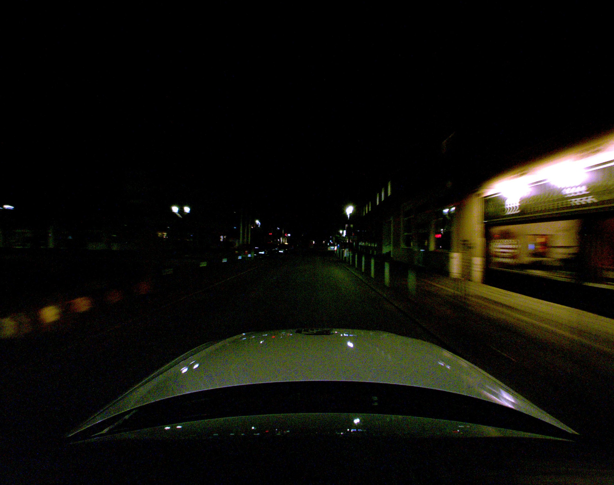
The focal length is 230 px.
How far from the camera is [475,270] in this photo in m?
8.52

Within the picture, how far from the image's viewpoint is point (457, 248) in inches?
391

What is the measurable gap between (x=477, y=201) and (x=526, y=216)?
2443mm

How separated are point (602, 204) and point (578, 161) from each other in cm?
132

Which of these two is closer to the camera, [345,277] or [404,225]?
[345,277]

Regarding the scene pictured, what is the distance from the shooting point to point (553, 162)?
227 inches

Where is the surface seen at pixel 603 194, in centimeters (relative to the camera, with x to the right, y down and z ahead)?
(566, -89, 446)

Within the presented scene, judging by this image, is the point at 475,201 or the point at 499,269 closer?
the point at 499,269

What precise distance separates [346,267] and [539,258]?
8.58m

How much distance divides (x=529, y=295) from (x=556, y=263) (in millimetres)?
1150

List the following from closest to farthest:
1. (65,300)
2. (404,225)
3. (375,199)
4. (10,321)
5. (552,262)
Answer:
(10,321) → (65,300) → (552,262) → (404,225) → (375,199)

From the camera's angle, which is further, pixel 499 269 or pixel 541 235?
pixel 541 235

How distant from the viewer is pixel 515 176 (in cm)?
689

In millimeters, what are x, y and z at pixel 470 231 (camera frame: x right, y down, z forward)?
(6278, -355, 9089)

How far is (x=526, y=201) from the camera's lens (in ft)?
20.3

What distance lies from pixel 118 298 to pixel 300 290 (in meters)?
4.81

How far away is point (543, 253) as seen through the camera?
7817mm

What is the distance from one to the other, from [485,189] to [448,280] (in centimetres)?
355

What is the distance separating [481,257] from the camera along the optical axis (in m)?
8.37

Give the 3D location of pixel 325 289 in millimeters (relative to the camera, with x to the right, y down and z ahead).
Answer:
(472, 1566, 7549)

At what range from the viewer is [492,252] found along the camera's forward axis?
26.5 ft

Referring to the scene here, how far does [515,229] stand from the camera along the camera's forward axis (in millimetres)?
7974

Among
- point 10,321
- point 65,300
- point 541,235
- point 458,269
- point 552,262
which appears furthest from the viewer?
point 458,269
